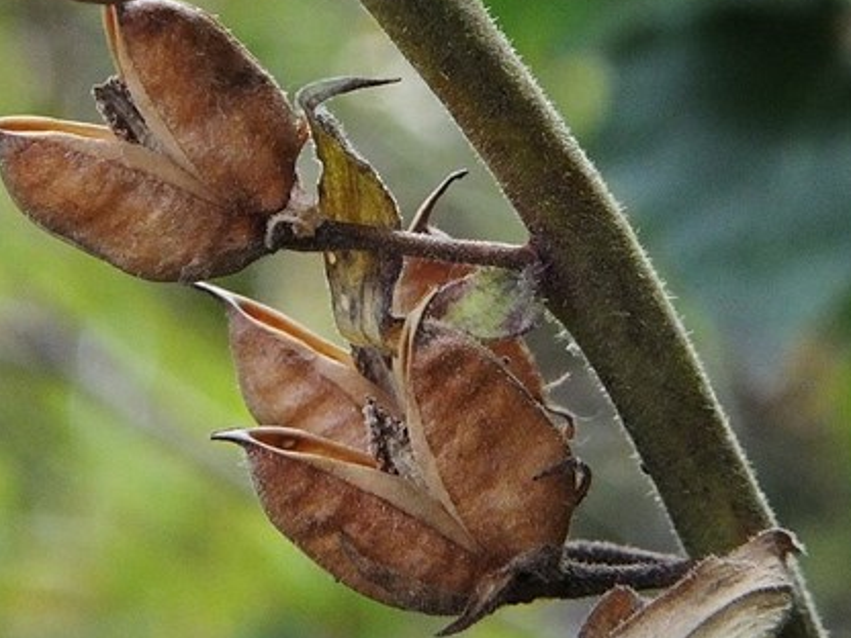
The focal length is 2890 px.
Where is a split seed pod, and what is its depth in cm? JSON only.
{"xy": [426, 481], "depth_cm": 10.6}
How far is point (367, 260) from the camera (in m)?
0.11
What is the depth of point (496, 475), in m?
0.11
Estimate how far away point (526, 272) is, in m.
0.10
